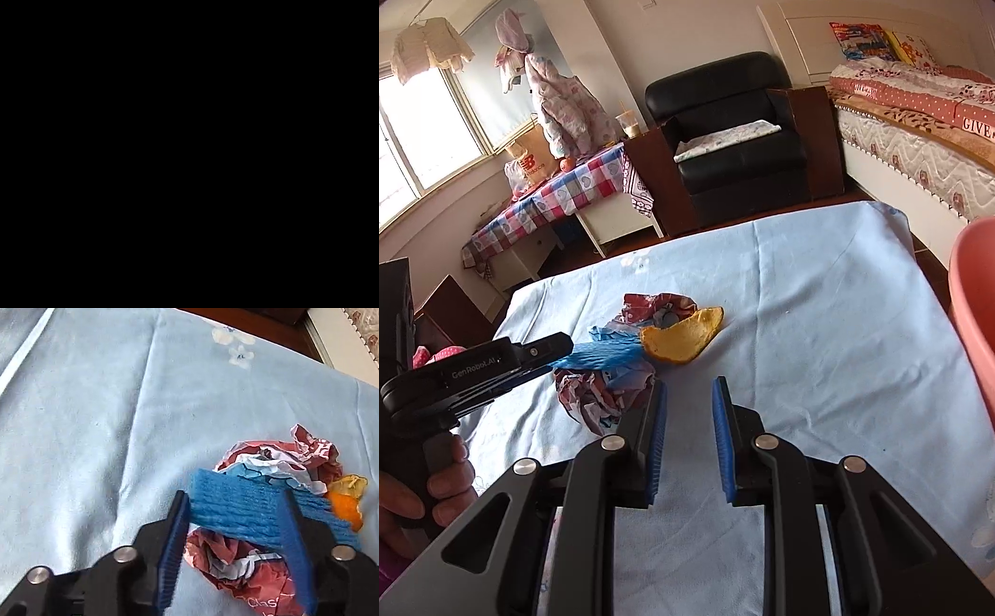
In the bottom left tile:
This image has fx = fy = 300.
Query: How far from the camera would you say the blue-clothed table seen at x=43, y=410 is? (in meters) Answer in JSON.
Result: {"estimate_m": 0.164}
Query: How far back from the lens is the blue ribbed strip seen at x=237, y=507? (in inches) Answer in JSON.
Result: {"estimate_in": 5.5}
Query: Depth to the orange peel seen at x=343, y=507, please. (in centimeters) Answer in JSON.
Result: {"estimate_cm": 17.2}
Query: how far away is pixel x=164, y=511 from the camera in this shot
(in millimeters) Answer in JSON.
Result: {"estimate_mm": 162}
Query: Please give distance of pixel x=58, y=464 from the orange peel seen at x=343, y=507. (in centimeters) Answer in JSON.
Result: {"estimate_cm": 17.3}
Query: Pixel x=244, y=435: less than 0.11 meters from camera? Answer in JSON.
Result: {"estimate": false}
